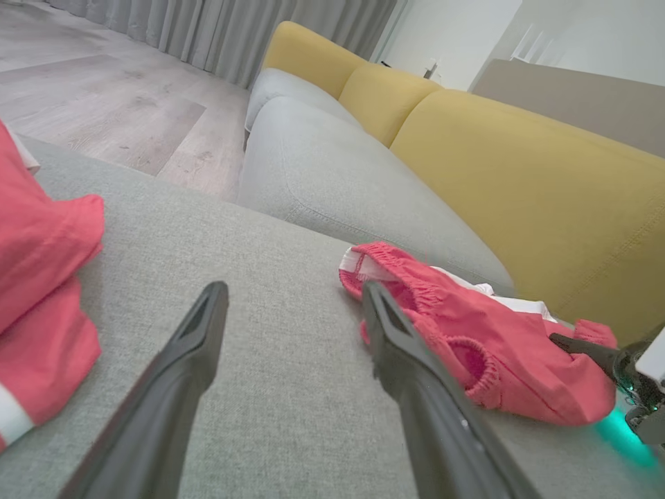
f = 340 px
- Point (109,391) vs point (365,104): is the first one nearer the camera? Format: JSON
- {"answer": true}
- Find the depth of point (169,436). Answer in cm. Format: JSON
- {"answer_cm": 5.9}
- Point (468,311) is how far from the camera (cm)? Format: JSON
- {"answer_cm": 23.4}
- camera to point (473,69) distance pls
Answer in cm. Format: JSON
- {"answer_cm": 178.7}
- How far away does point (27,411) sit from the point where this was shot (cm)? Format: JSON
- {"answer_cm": 9.9}
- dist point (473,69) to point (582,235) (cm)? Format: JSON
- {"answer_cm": 138.4}
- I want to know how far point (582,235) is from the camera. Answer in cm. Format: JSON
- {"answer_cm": 72.3}
